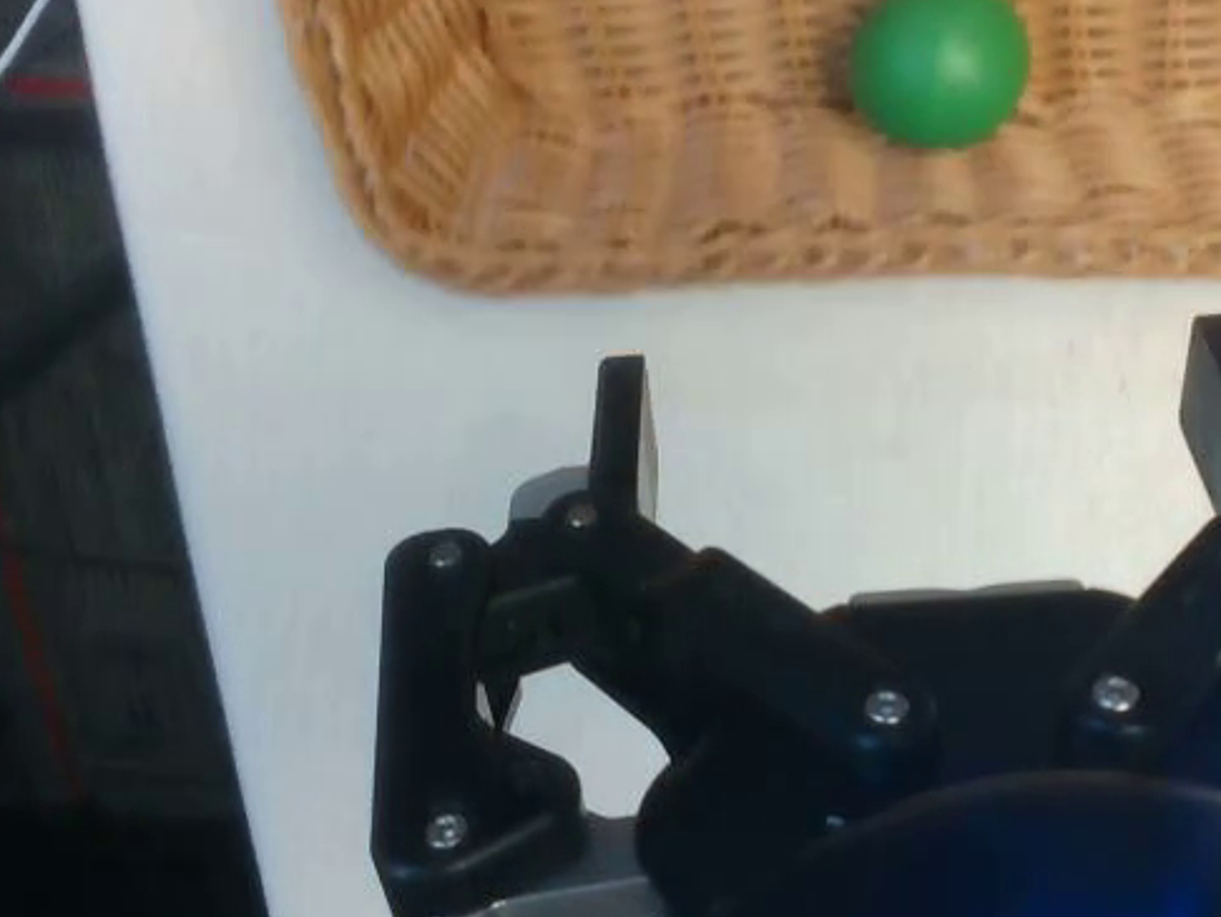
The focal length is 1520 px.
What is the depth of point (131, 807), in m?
1.656
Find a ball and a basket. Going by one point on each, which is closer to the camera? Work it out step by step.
Ball: at (938, 56), depth ≈ 36.3 cm
Basket: at (450, 189), depth ≈ 40.1 cm
Compare the depths: 36.3 < 40.1
Closer to the camera: ball
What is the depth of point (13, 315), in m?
1.360
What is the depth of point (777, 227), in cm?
38.4
